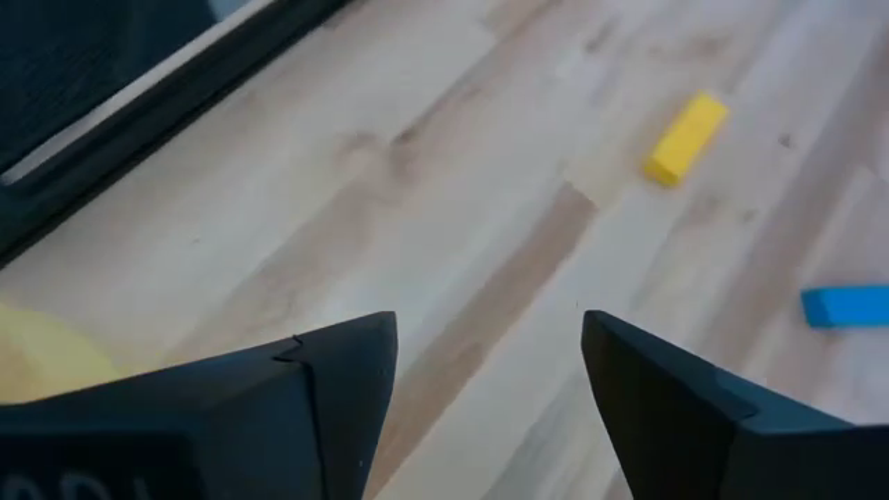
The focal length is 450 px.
### How far from the tips of my gripper is the yellow bar at (685, 138)? Use mm. Answer in a sentence.
I'd put it at 265 mm.

### The blue bar at (843, 304) sideways from the fingers: how far? Use mm. Tell me briefly.
Just about 242 mm to the right.

### Camera distance of the blue bar at (843, 304)? Use mm. Tell me briefly.
285 mm, roughly.

